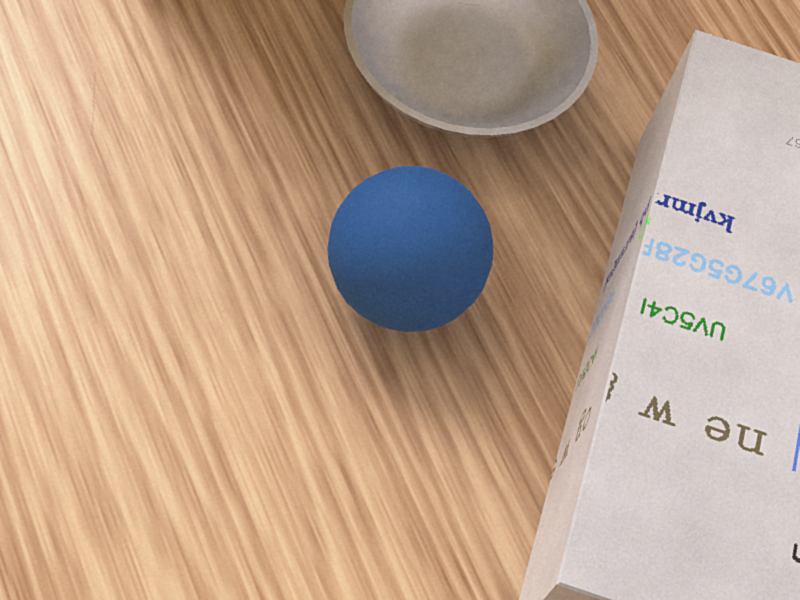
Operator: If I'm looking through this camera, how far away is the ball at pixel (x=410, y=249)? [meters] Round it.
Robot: 0.42 metres
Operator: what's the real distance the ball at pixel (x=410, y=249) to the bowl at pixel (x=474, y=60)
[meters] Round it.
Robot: 0.13 metres
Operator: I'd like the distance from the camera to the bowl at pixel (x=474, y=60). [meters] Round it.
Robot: 0.52 metres
